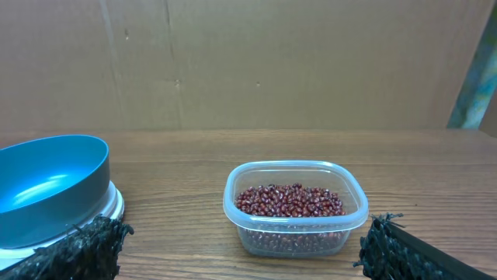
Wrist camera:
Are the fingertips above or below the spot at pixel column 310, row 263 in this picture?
above
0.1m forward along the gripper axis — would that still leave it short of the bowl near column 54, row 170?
yep
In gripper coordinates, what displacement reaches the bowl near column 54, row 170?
0.283m to the left / 0.124m down / 0.240m forward
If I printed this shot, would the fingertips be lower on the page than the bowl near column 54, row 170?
yep
